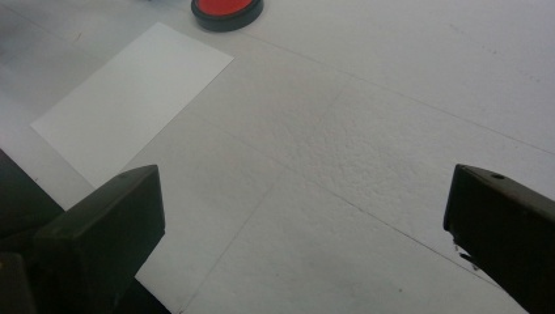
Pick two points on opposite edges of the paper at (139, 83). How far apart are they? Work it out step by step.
Real span ≈ 14.5 cm
Edge pixels: (65, 158), (186, 37)
Span in the image = √((186 - 65)² + (158 - 37)²) = 171 px
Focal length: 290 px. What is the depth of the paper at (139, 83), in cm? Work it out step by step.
Distance = focal length × real span / span in the image = 290 × 14.5 / 171 = 24.6 cm
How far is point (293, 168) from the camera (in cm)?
18.9
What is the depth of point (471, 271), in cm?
14.8
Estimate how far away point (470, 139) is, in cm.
18.3
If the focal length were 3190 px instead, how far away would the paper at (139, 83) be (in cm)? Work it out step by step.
Distance = focal length × real span / span in the image = 3190 × 14.5 / 171 = 270.5 cm
